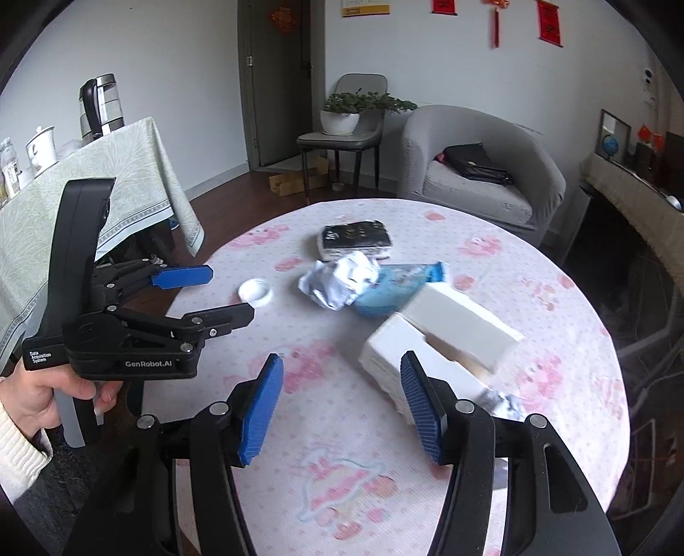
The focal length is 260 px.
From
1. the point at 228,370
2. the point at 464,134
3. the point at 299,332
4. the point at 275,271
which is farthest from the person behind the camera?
the point at 464,134

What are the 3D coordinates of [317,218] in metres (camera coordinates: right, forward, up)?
(-0.032, 0.348, 0.095)

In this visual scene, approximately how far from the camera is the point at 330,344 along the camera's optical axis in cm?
20.0

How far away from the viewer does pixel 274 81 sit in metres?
1.867

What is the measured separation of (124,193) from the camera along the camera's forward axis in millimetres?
458

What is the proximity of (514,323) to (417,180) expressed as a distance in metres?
0.869

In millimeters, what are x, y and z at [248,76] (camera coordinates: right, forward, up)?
(-815, 1639, 1865)

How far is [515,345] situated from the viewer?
12.6 cm

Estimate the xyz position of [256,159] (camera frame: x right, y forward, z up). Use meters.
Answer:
(-0.800, 2.183, 1.222)

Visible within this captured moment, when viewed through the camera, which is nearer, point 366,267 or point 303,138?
point 366,267

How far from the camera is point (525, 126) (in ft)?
3.250

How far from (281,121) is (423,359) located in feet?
8.965

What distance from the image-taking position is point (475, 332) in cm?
14.1

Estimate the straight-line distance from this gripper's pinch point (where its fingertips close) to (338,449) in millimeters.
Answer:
64

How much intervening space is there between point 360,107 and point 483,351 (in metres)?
1.413

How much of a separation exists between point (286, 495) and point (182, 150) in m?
2.225

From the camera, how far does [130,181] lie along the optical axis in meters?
0.456

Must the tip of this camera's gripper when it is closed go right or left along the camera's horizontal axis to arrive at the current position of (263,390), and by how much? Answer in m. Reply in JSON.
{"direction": "left", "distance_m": 0.030}

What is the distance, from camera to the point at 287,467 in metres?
0.130

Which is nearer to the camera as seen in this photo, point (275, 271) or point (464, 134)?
point (275, 271)

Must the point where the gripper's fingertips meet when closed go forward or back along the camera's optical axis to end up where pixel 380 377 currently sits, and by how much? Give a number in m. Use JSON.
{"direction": "forward", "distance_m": 0.032}

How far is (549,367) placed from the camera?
0.170 metres

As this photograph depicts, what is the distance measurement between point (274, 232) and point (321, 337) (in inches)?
6.99

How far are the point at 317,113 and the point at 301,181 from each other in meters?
1.392

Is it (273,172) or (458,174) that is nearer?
(458,174)

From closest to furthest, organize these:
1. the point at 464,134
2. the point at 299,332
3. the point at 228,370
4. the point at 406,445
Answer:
1. the point at 406,445
2. the point at 228,370
3. the point at 299,332
4. the point at 464,134

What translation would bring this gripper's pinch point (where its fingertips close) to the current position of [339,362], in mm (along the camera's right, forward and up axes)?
(-2, 60, -18)
